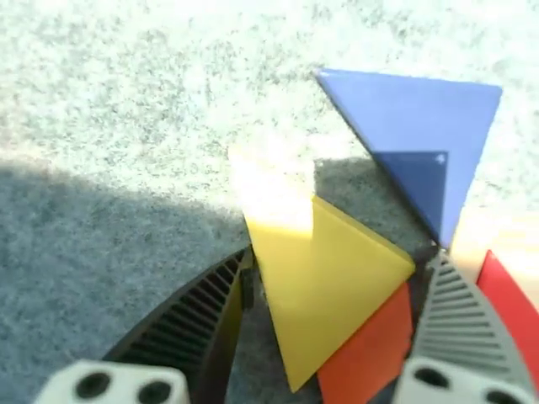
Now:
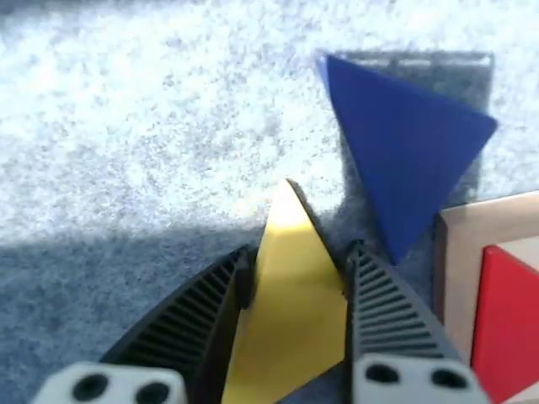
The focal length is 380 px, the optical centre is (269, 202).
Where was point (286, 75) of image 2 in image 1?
[367, 20]
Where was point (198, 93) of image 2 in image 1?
[285, 13]
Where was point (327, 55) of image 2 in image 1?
moved
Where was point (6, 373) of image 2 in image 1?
out of view
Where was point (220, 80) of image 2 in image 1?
[309, 6]
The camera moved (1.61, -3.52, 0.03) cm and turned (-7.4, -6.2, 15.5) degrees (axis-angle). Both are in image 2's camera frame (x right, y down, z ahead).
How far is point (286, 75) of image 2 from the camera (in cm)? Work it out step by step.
In image 1: (367, 20)
Lens distortion: small
Corrected for the turn = (367, 20) rotated by (7.4, 6.2, -15.5) degrees = (356, -79)
Shift in y = -79 - 75 = -154 px
Pixels from centre = -79 - 202 = -281 px
Depth = (focal length × move down - pixels from centre × move ahead) / shift = (380 × (-3.52) - (-281) × 0.03) / (-154) = (-1337.6 - (-8.43)) / (-154) = -1329.17 / (-154) = 8.6 cm
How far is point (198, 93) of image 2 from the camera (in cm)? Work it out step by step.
In image 1: (285, 13)
Lens distortion: small
Corrected for the turn = (285, 13) rotated by (7.4, 6.2, -15.5) degrees = (266, -56)
Shift in y = -56 - 93 = -149 px
Pixels from centre = -56 - 202 = -258 px
Depth = (focal length × move down - pixels from centre × move ahead) / shift = (380 × (-3.52) - (-258) × 0.03) / (-149) = (-1337.6 - (-7.74)) / (-149) = -1329.86 / (-149) = 8.9 cm
